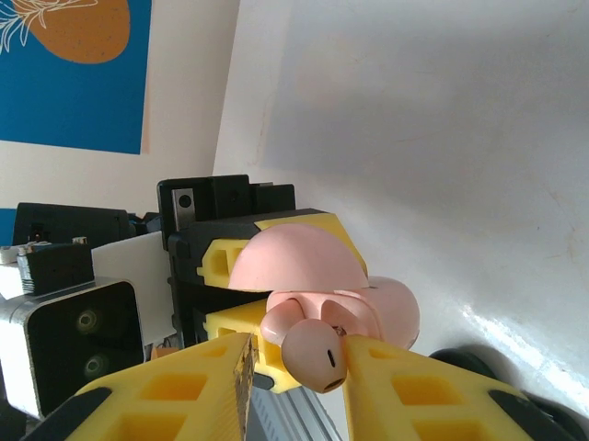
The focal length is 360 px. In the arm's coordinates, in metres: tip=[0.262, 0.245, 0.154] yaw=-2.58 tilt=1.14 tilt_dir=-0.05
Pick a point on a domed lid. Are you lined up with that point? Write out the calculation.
Domed lid: at (289, 256)
Going straight down, the gripper lands at: (571, 308)
Gap right in the image ≈ 0.003 m
Gap up in the image ≈ 0.024 m
Image right, in the arm's axes = (cos(yaw), sin(yaw)) = (cos(-2.58), sin(-2.58)) = (-0.846, -0.533)
Image up, in the arm's axes = (-sin(yaw), cos(yaw)) = (0.533, -0.846)
Move = gap right × image right + gap up × image up = 0.003 × (-0.846, -0.533) + 0.024 × (0.533, -0.846) = (0.010, -0.022) m
Target = tip + move = (0.262, 0.245) + (0.010, -0.022) = (0.272, 0.223) m
Length of the move = √(0.010² + (-0.022)²) = 0.024 m
Lined up (within 0.02 m)? 0.024 ≥ 0.02, so no
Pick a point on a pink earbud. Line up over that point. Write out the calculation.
Pink earbud: at (314, 358)
Going straight down, the gripper lands at: (571, 308)
Gap right in the image ≈ 0.013 m (measured parallel to the ground, though from here the point appears left of the landing spot)
Gap up in the image ≈ 0.001 m
Image right, in the arm's axes = (cos(yaw), sin(yaw)) = (cos(-2.58), sin(-2.58)) = (-0.846, -0.533)
Image up, in the arm's axes = (-sin(yaw), cos(yaw)) = (0.533, -0.846)
Move = gap right × image right + gap up × image up = 0.013 × (-0.846, -0.533) + 0.001 × (0.533, -0.846) = (-0.010, -0.008) m
Target = tip + move = (0.262, 0.245) + (-0.010, -0.008) = (0.252, 0.237) m
Length of the move = √((-0.010)² + (-0.008)²) = 0.013 m
Lined up already (within 0.02 m)? 0.013 < 0.02, so yes
